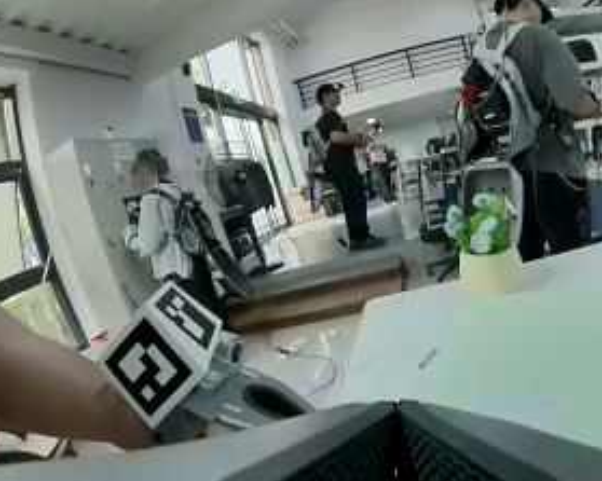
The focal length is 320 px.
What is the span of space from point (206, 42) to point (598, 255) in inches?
138.69

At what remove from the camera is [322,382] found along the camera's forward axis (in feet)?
5.728

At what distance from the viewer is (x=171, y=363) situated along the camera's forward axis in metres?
0.224

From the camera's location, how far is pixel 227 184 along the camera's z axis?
4290 millimetres

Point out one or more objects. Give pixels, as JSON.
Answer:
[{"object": "folder", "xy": [572, 354]}]

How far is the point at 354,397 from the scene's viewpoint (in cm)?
41.0

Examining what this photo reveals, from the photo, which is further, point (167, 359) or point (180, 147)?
point (180, 147)

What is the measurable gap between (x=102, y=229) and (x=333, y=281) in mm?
1831

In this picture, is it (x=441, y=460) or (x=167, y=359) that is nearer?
(x=441, y=460)

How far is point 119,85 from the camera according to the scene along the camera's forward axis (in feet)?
10.462

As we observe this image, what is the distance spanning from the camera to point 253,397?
27.6 cm

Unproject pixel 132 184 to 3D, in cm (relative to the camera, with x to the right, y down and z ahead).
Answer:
(-136.9, -44.0, 265.0)

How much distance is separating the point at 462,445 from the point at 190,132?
459.5 cm

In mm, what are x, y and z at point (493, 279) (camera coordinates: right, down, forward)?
(340, 72, 513)

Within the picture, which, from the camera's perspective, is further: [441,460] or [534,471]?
[441,460]

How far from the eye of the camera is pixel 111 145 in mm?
2513

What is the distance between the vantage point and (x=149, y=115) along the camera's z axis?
11.710ft

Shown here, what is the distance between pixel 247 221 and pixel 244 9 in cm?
235.8
